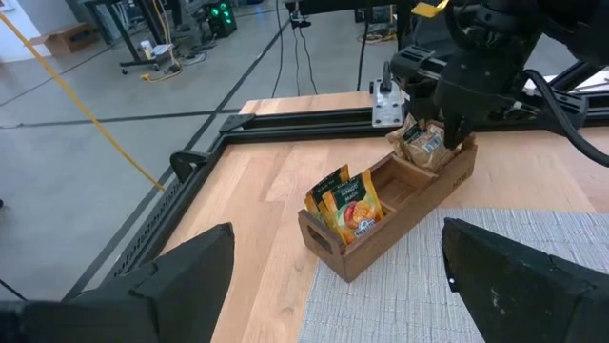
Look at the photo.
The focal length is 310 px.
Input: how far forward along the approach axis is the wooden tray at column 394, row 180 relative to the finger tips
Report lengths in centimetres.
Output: 30.3
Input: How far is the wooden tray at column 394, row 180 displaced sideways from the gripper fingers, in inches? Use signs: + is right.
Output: 4.3
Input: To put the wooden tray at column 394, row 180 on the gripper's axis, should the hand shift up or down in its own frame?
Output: down
